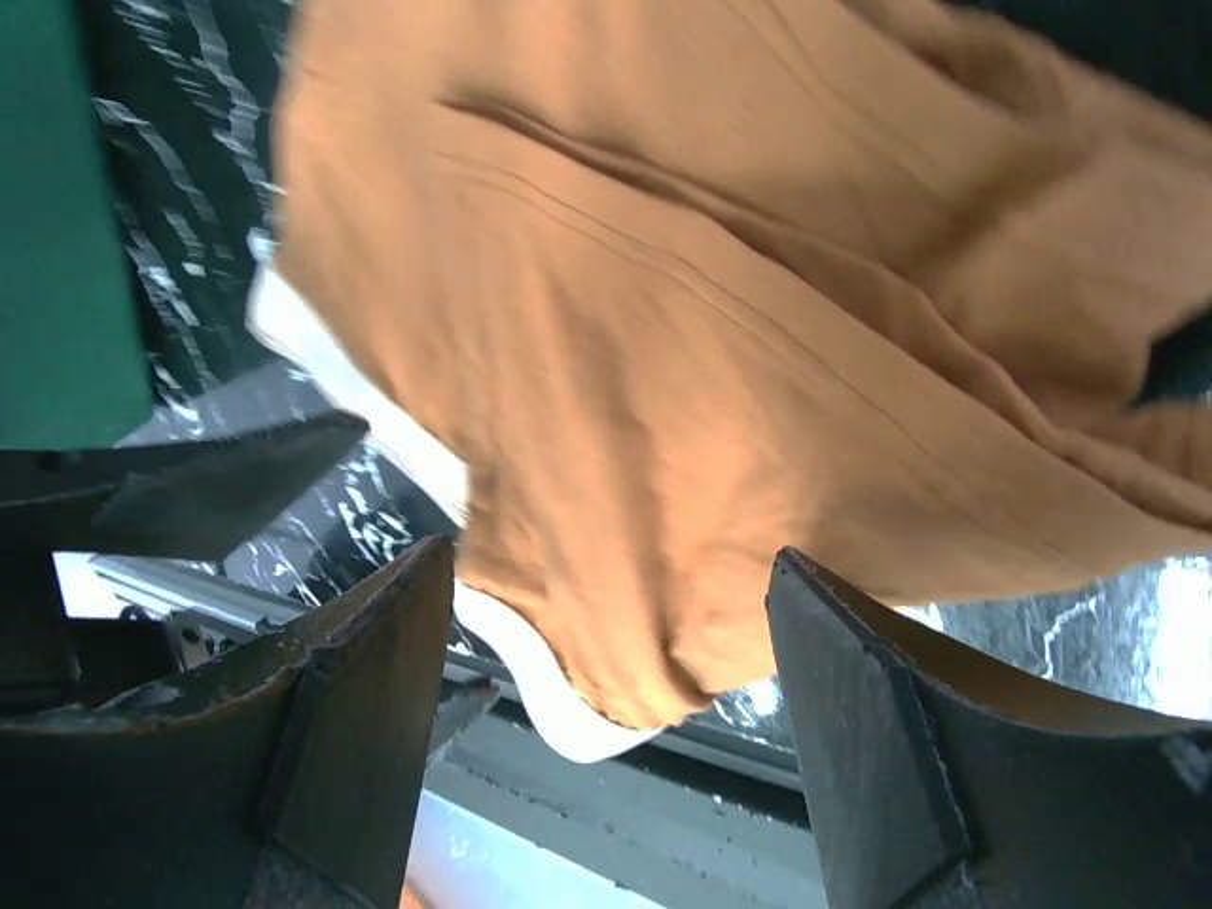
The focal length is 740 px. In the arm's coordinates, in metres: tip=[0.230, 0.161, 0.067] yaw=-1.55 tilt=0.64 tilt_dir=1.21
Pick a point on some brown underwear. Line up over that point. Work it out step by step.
Brown underwear: at (733, 279)
Spot straight below the gripper: (711, 448)
Offset right in the image: about 0.001 m
Offset up in the image: about 0.043 m
Image right, in the arm's axes = (cos(yaw), sin(yaw)) = (cos(-1.55), sin(-1.55)) = (0.021, -1.000)
Image up, in the arm's axes = (-sin(yaw), cos(yaw)) = (1.000, 0.021)
Move = offset right * image right + offset up * image up = 0.001 * (0.021, -1.000) + 0.043 * (1.000, 0.021) = (0.043, 0.000) m
New position = tip + move = (0.230, 0.161) + (0.043, 0.000) = (0.273, 0.161) m
Distance to move = sqrt(0.043^2 + 0.000^2) = 0.043 m
Lined up to begin with (within 0.02 m)? 0.043 >= 0.02, so no
